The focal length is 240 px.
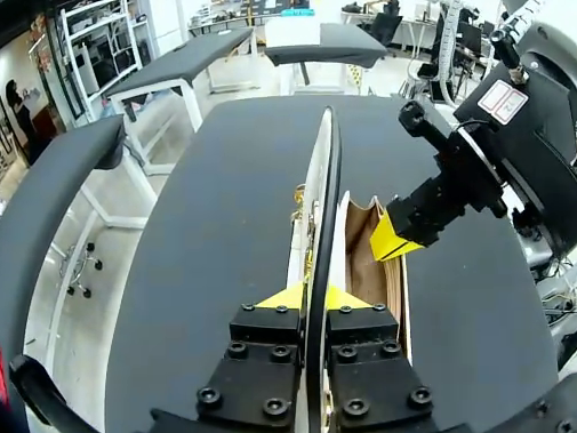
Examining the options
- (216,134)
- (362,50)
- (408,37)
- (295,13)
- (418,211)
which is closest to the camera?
(418,211)

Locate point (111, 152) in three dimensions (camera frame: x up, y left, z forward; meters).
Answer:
(0.253, 0.775, 0.813)

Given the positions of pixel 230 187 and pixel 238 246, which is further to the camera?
pixel 230 187

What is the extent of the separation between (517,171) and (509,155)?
0.41 inches

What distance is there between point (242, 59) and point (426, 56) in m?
3.692

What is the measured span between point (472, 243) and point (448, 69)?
2.019 m

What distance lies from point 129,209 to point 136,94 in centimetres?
82.5

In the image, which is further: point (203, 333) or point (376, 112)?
point (376, 112)

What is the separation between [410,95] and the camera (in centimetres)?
186.6

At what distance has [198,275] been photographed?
33.8 centimetres

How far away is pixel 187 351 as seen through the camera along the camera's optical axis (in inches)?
10.57

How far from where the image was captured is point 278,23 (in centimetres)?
109.2

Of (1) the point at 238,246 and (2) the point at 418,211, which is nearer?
(2) the point at 418,211

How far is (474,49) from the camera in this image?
4.024ft

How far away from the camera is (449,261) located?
305 mm

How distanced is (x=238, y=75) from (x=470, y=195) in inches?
148.32

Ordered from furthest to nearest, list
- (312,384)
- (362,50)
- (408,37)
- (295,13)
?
(408,37), (295,13), (362,50), (312,384)

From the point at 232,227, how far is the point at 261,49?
193.80 inches

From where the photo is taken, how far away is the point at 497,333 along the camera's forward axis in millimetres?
218

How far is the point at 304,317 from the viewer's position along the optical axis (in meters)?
0.090

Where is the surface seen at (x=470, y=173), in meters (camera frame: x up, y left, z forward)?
(0.025, -0.109, 0.114)

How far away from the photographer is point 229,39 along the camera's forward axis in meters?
1.593

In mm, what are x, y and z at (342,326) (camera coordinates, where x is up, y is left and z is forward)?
(-39, -18, 77)
